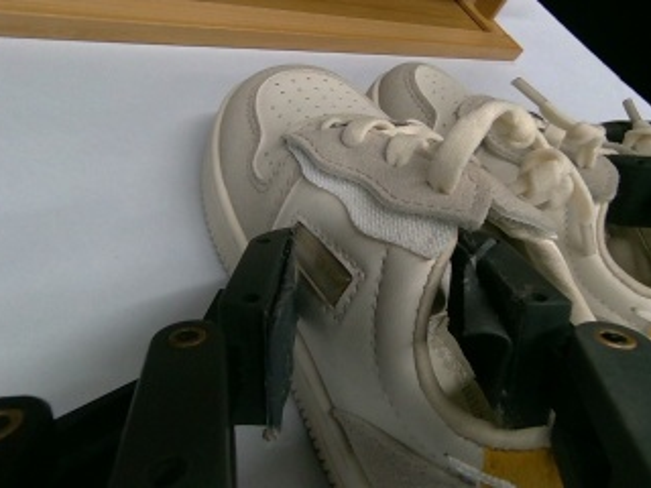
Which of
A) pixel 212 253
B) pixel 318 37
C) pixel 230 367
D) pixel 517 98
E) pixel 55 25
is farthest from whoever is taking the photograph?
pixel 517 98

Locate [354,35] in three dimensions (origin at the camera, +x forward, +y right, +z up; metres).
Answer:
(0.246, 0.017, 0.117)

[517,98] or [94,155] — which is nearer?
[94,155]

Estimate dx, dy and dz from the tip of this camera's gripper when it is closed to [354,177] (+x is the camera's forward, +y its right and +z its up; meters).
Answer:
(-0.015, -0.006, 0.022)

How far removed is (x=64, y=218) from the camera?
0.434 ft

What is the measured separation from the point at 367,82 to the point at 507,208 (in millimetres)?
161

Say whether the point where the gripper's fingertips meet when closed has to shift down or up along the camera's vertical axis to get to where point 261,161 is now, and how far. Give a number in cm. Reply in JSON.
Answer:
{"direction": "up", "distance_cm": 3.2}

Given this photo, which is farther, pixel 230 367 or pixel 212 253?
pixel 212 253

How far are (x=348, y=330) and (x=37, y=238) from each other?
9.5cm

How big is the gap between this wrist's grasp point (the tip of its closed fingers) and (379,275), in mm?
24

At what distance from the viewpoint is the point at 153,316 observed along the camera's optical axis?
0.127 meters

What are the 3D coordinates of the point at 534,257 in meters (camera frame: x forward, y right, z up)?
(0.111, 0.053, -0.003)

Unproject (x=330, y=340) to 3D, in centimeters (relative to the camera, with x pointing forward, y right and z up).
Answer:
(9.5, 0.1, -2.1)

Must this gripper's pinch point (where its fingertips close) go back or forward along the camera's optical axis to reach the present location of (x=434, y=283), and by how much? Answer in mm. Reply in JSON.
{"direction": "back", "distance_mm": 26}

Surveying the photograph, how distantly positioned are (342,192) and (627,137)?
137 mm

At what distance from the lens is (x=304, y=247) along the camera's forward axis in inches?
4.03

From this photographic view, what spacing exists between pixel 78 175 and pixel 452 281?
12.0 centimetres

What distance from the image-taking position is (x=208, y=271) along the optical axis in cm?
14.0

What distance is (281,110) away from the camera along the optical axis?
0.479ft

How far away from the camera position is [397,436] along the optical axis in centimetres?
8.6

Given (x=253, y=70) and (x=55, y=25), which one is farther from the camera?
(x=253, y=70)

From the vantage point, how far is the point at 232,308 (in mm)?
73

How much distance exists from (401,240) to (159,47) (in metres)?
0.157

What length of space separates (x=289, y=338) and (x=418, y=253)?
0.102 feet

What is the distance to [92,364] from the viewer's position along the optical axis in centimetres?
11.4

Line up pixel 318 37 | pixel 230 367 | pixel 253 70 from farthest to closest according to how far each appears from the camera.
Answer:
pixel 318 37 → pixel 253 70 → pixel 230 367

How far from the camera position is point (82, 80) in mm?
164
